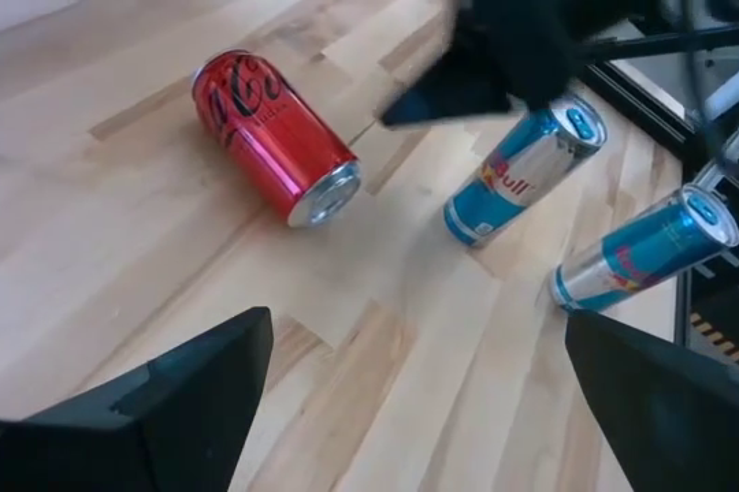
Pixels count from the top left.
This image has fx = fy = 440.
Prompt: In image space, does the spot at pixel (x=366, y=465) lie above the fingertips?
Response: no

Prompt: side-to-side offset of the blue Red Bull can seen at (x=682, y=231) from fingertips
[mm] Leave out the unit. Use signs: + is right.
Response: 194

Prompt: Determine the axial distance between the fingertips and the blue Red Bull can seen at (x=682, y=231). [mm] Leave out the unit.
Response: 189

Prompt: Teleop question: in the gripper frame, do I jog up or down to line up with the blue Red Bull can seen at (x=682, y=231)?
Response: down

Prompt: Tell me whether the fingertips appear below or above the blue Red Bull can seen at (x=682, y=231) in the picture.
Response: below

